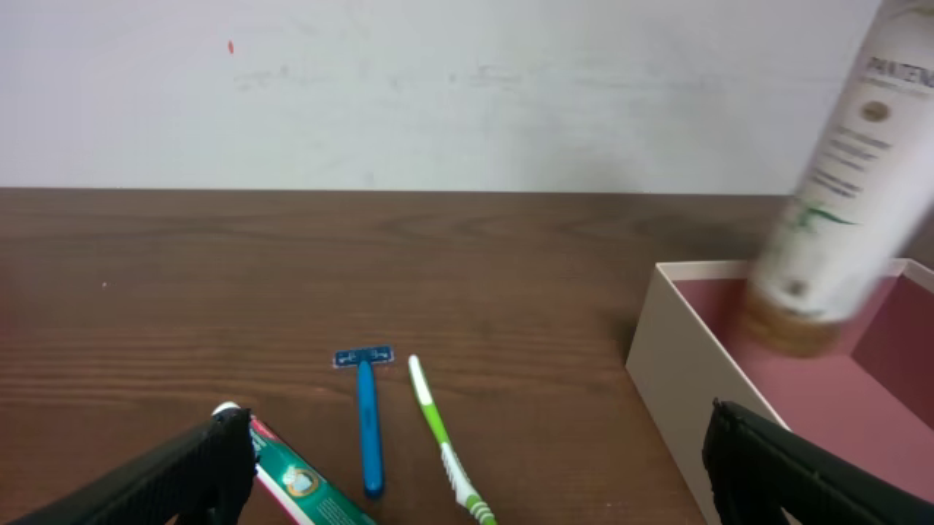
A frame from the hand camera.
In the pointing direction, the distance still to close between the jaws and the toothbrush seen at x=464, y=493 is 4.0 inches.
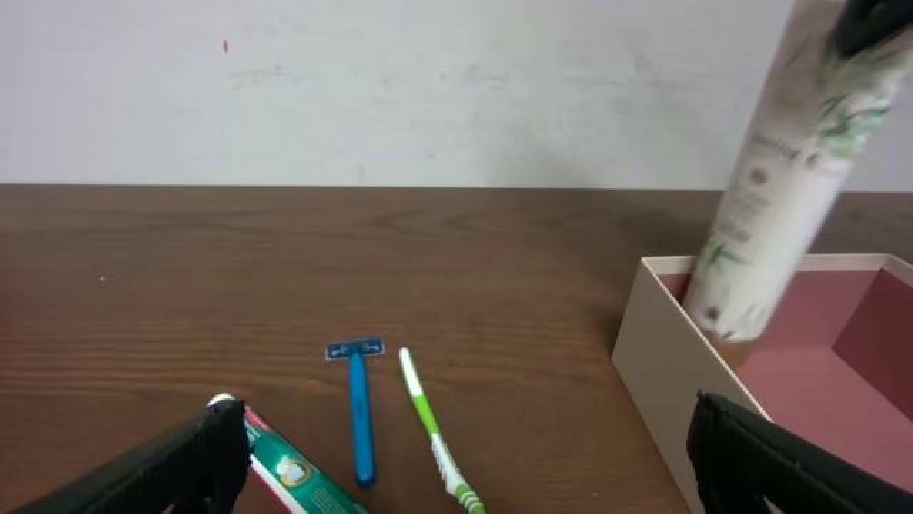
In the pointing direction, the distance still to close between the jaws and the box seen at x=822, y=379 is 7.8 inches.
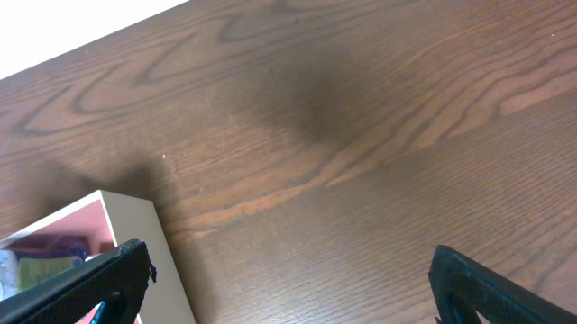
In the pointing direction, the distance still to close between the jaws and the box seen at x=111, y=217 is 6.2 inches.
